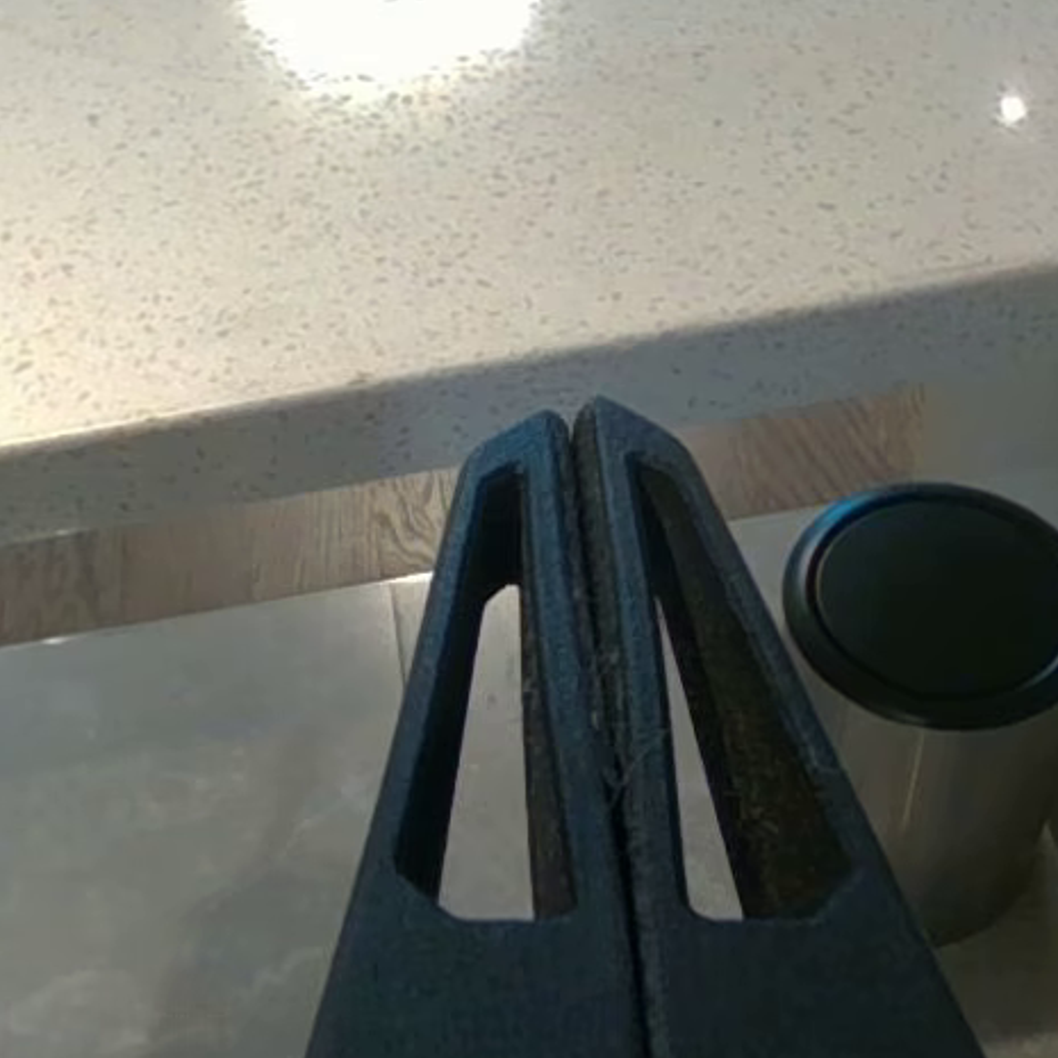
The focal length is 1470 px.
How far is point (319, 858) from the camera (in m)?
1.219
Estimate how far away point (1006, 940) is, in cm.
111.7
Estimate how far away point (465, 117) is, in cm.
46.4
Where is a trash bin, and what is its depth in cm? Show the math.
Position in the image: (940, 592)
Edge pixels: (884, 490), (1041, 828)
Size in pixels = √((1041 - 884)² + (828 - 490)²) = 373 px
Physical size ≈ 26.4 cm
Distance from the camera = focal length × physical size / size in pixels = 1470 × 26.4 / 373 = 104.0 cm
